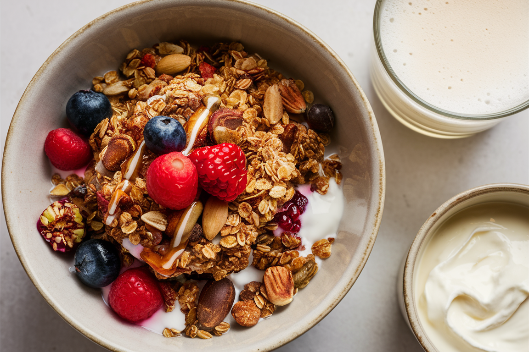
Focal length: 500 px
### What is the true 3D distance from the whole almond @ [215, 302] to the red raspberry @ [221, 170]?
2 inches.

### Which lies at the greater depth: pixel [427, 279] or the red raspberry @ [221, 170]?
Pixel [427, 279].

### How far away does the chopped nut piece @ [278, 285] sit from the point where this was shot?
8 inches.

